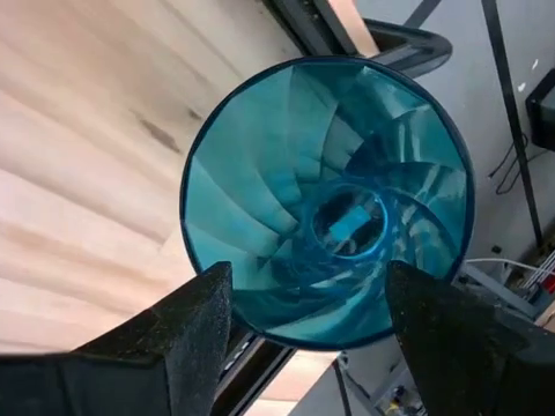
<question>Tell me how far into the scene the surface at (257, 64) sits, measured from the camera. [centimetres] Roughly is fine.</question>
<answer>20 cm</answer>
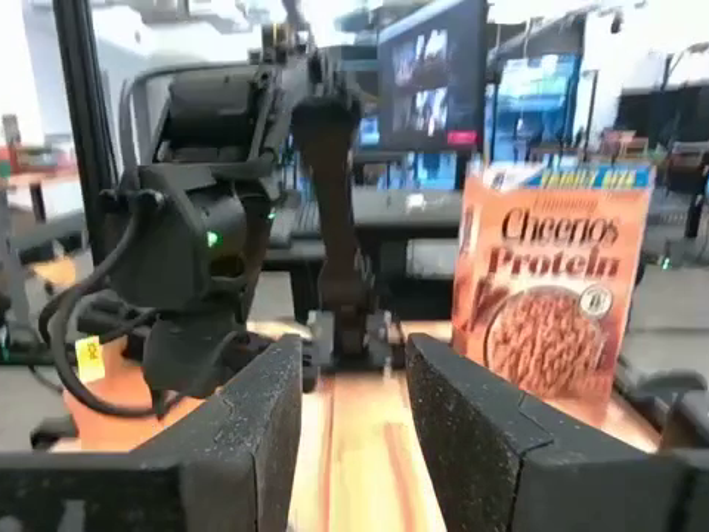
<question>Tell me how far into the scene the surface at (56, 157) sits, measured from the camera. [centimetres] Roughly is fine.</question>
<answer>273 cm</answer>
